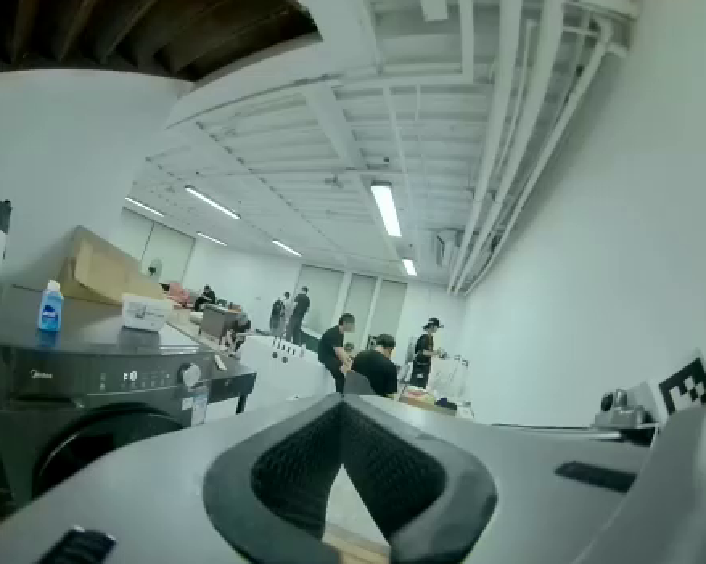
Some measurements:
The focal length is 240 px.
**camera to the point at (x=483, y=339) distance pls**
310.5 centimeters

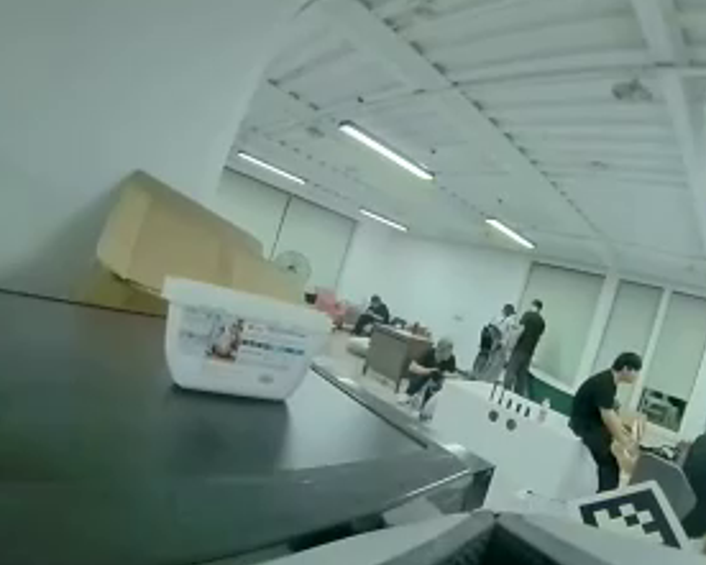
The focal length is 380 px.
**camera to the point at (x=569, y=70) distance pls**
195.7 centimeters

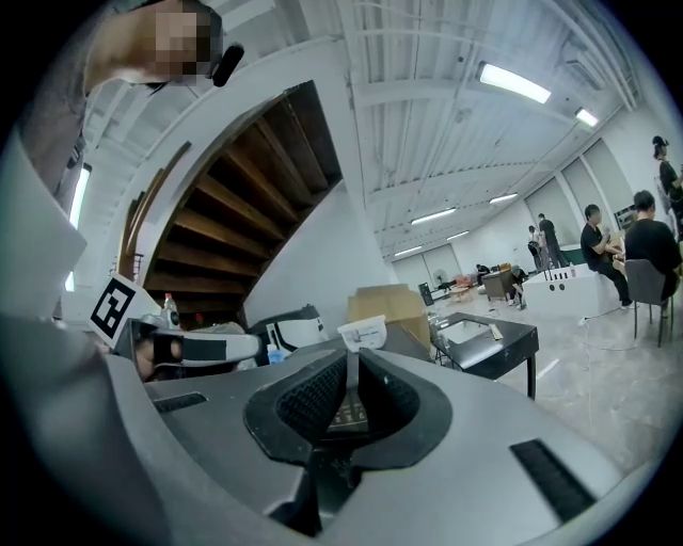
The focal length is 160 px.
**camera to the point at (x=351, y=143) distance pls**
127.6 centimeters

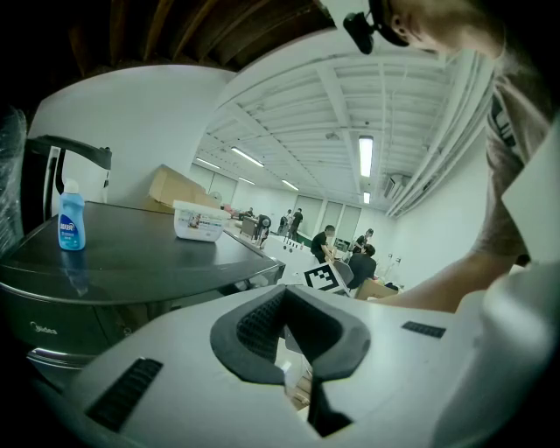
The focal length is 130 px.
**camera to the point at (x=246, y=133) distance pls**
281.0 centimeters

